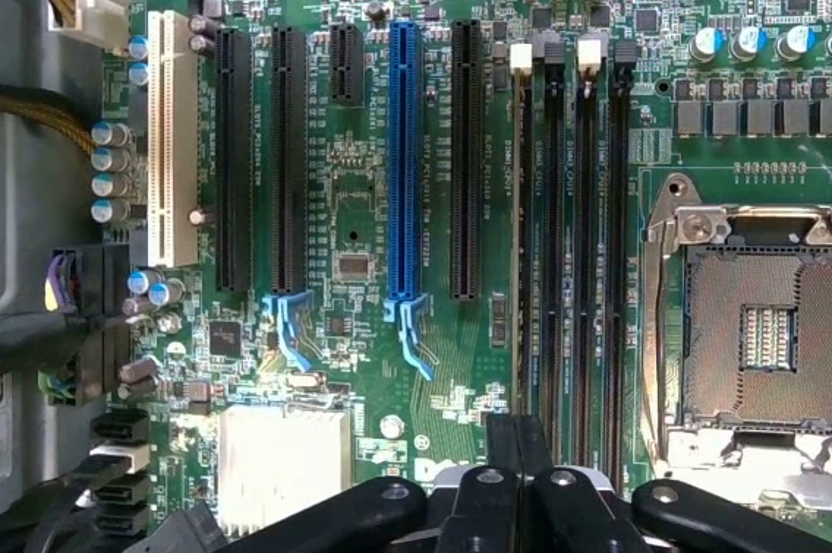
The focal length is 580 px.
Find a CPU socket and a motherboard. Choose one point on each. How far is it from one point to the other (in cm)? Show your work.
CPU socket: pixel (769, 332), depth ≈ 18.1 cm
Motherboard: pixel (366, 223), depth ≈ 19.9 cm
Offset in the image plane ≈ 13.5 cm
Depth offset = 19.9 − 18.1 = 1.8 cm
Total distance = √(offset in the image plane² + depth offset²) = √(13.5² + 1.8²) = 13.6 cm
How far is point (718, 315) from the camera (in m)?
0.182
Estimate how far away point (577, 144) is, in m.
0.186
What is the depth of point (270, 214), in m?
0.202
